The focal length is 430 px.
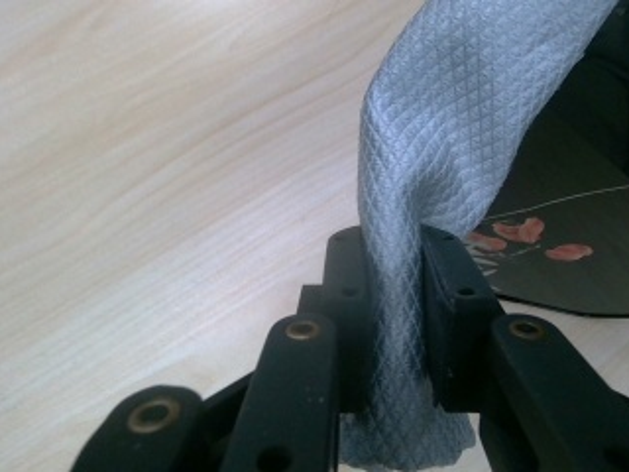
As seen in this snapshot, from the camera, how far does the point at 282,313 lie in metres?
0.258

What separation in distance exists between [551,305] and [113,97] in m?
0.311

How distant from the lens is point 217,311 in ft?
0.852

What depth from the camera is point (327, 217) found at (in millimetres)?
272

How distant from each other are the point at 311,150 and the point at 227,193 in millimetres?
61

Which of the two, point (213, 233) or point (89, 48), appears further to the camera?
point (89, 48)

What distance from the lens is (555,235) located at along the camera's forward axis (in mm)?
175

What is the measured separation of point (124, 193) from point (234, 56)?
119 mm

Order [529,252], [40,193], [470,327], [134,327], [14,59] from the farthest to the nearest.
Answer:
[14,59]
[40,193]
[134,327]
[529,252]
[470,327]

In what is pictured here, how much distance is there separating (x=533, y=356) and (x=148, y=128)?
28.2cm

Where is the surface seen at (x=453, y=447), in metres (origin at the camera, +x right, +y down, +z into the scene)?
(0.029, 0.044, 0.087)

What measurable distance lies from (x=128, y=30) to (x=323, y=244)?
0.668 feet

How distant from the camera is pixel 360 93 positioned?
29.3cm

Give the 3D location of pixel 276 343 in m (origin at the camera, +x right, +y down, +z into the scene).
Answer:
(-0.006, 0.017, 0.067)

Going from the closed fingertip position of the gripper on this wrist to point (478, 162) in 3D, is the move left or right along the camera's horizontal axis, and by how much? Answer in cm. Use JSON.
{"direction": "right", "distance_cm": 2.1}

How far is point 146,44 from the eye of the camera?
0.304 m

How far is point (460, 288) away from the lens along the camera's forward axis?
0.075m

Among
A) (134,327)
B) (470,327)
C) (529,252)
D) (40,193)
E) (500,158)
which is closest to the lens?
(470,327)

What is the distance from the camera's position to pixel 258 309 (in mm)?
259

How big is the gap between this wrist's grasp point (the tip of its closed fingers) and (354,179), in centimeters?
17.1

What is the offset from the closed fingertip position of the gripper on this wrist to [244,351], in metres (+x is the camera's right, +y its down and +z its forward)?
(-0.060, 0.060, 0.142)

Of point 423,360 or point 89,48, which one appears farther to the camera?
point 89,48

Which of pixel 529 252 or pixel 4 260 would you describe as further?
pixel 4 260

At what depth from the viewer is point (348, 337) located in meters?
0.074

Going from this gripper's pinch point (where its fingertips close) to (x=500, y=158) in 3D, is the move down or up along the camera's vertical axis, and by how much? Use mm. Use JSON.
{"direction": "up", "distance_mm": 27}

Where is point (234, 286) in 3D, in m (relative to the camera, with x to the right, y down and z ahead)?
(-0.048, 0.030, 0.263)
